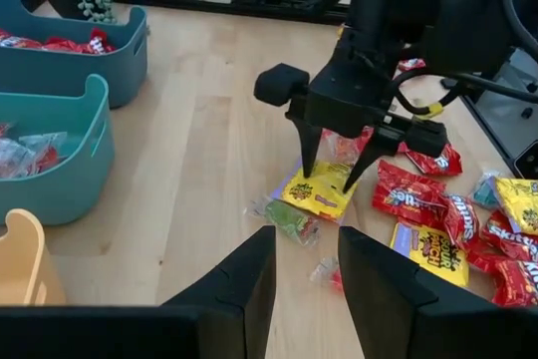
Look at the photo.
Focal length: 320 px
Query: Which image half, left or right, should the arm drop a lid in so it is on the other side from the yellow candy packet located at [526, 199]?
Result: left
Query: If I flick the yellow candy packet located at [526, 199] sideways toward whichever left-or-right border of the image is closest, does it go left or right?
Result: right
